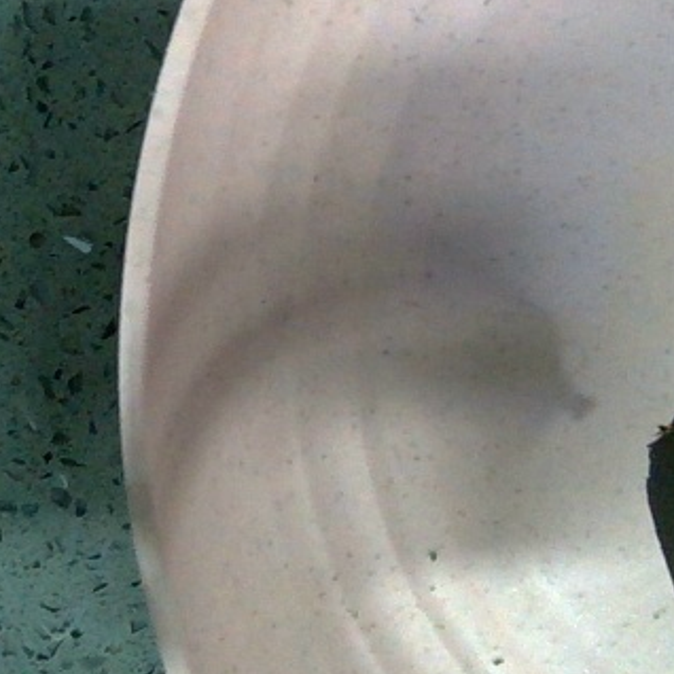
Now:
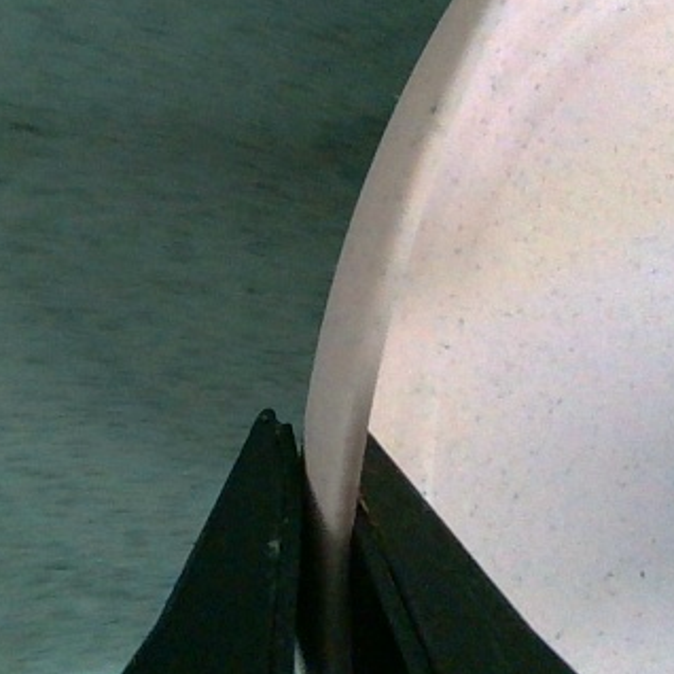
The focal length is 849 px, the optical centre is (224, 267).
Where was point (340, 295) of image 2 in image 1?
moved
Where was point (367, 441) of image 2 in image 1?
on the gripper
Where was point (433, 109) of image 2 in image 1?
moved
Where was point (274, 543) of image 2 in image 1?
on the gripper
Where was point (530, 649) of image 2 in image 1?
on the gripper
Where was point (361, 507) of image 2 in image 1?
on the gripper
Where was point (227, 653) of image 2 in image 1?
on the gripper
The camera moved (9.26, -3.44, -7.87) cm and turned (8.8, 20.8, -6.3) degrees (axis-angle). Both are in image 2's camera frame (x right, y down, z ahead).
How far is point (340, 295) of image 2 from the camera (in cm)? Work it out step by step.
Same point in image 1: it moved, so can't triangulate
Estimated depth ≈ 8.6 cm
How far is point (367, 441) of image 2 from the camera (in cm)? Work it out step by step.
Same point in image 1: it moves with the camera, so can't triangulate
Estimated depth ≈ 8.7 cm
